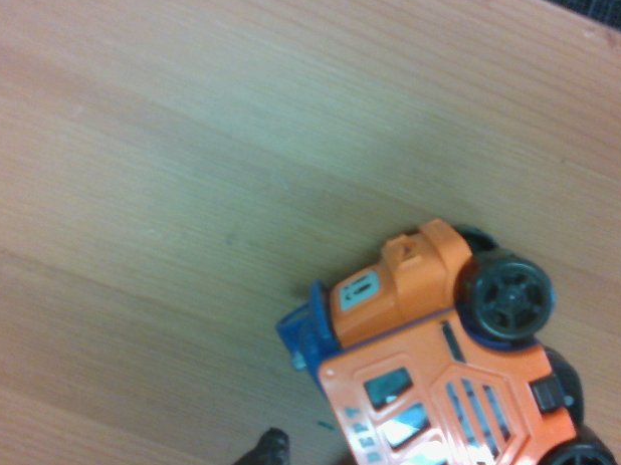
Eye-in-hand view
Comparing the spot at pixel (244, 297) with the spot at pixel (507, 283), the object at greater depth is the spot at pixel (244, 297).
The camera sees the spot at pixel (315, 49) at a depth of 172 mm.
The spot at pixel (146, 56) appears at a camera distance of 173 mm.
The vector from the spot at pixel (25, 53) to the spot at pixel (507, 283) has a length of 144 mm.
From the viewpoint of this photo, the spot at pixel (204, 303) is 184 mm away.
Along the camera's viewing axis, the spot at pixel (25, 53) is 173 mm out.
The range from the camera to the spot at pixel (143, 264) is 182 mm.
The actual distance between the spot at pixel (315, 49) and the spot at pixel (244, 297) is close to 75 mm.
